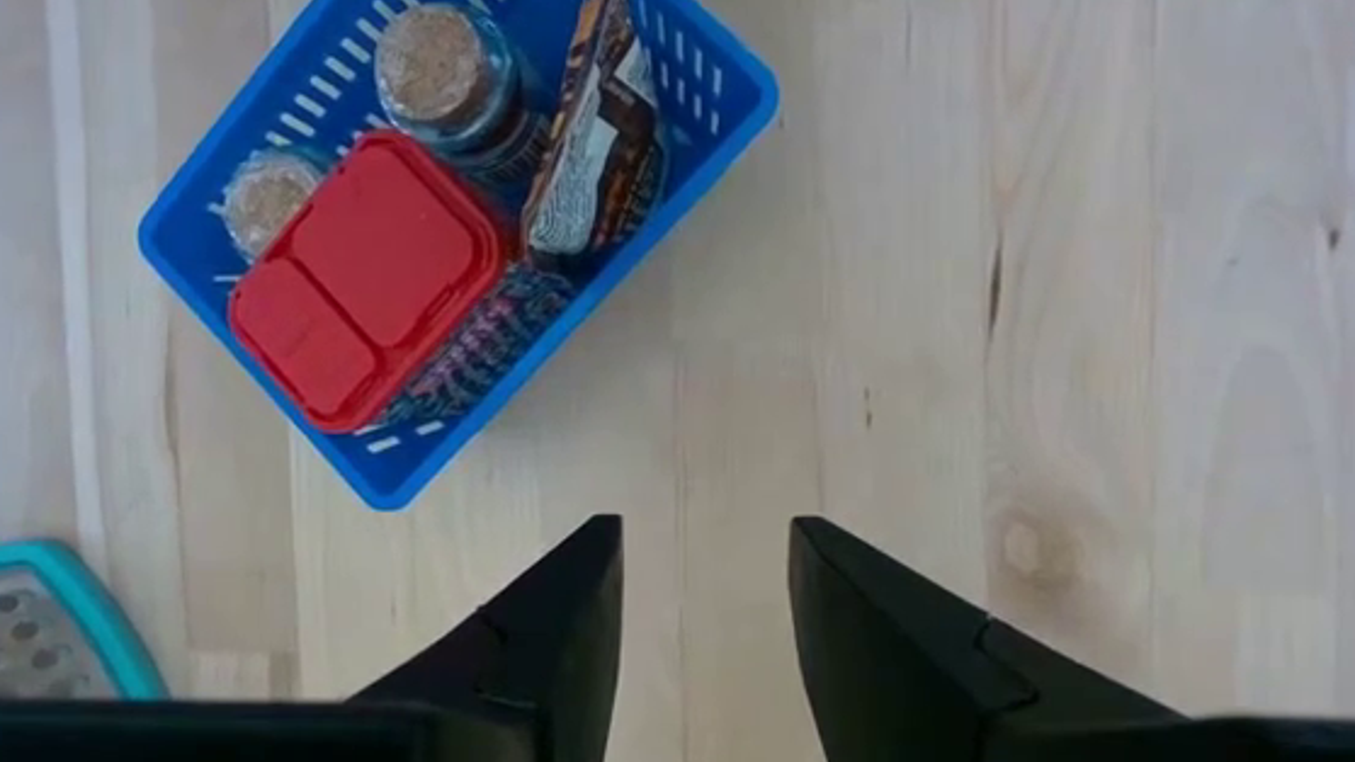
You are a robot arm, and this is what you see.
Which direction, right or left, gets the brown snack packet over to the blue basket at pixel x=309, y=105?
1. left 2. right
Answer:
1
To bring the brown snack packet to the red-lidded container at pixel x=363, y=287, is the motion to the right or to the left in the image?
1. right 2. left
Answer:
2
To drag the blue basket at pixel x=309, y=105 across to the red-lidded container at pixel x=363, y=287, does it go up or down in the image?
1. down 2. up
Answer:
1
